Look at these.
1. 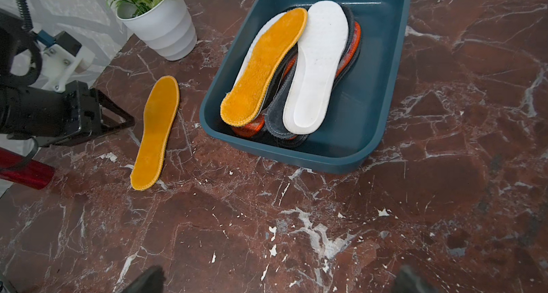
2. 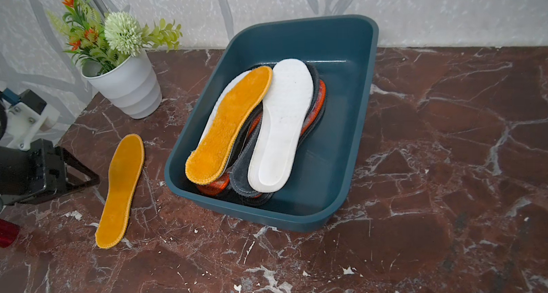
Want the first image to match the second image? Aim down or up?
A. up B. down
A

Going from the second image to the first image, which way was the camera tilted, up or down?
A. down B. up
A

